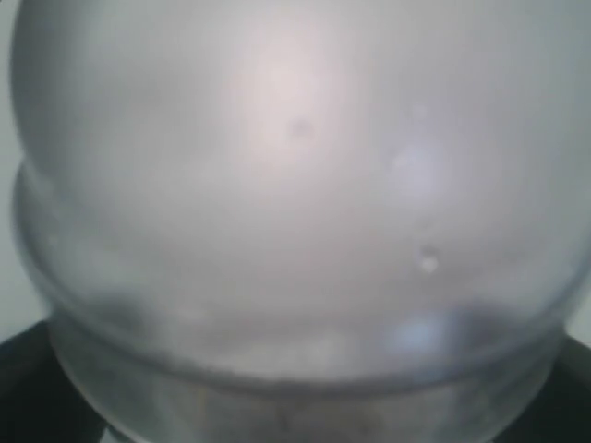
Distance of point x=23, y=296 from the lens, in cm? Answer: 23.4 cm
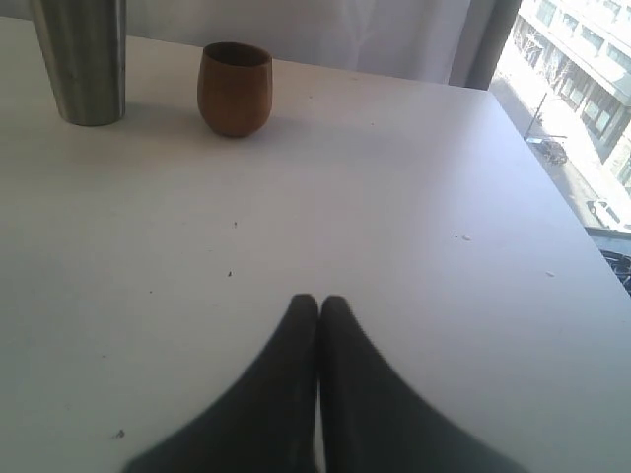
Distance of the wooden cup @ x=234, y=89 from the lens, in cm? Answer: 45.7 cm
